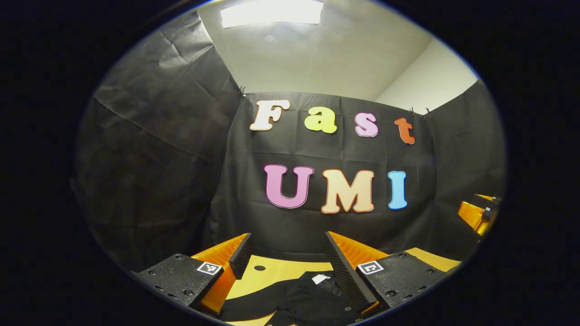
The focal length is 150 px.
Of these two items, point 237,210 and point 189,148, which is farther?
point 237,210

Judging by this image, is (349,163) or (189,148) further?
(349,163)

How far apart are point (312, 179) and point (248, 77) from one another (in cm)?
211.5

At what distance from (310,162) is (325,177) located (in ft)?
0.448

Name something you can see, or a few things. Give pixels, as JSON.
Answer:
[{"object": "wooden table", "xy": [276, 274]}, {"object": "black garment", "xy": [301, 299]}, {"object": "small white neck label", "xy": [320, 279]}]

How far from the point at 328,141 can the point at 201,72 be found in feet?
2.981

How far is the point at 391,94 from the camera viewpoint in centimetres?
157.8

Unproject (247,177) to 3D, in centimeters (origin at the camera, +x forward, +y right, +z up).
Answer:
(92.7, -28.2, -9.6)

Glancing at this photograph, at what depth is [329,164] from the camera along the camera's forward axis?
0.869 meters

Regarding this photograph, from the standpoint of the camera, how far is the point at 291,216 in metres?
0.803

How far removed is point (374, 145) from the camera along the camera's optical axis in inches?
33.96

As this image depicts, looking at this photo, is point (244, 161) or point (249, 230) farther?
point (244, 161)

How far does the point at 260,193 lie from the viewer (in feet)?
2.894

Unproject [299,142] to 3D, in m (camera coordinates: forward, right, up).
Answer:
(0.930, 0.064, 0.166)

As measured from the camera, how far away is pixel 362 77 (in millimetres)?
1569

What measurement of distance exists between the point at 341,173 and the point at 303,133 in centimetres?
38.5

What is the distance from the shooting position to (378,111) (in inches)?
36.16

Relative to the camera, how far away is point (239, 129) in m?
1.012
